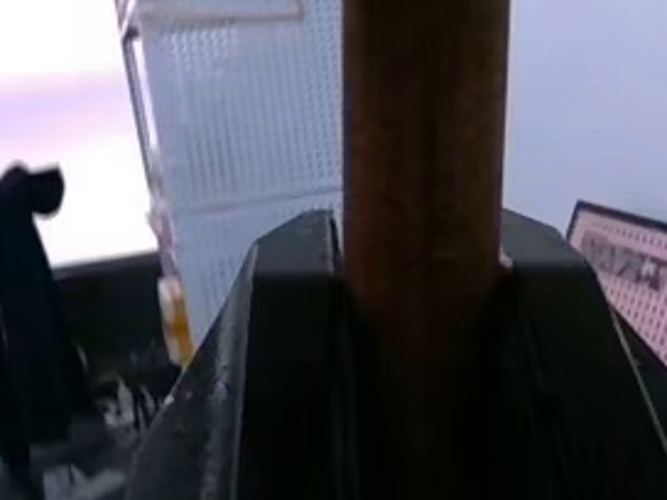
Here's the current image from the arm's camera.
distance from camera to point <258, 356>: 6.9 centimetres
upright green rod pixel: Can't see any upright green rod
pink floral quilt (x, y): Not in view
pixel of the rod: <425, 297>
